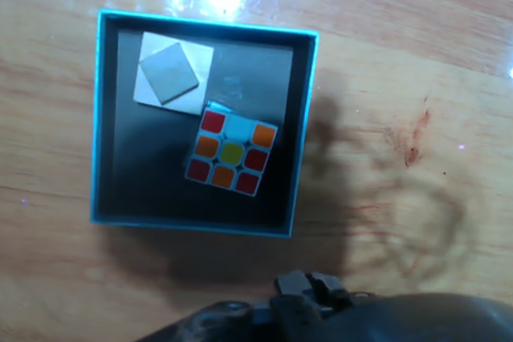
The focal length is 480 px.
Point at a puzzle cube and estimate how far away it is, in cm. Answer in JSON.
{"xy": [236, 138], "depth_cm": 34.4}
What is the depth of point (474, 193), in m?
0.434
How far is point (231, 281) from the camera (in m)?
0.445
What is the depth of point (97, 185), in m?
0.342
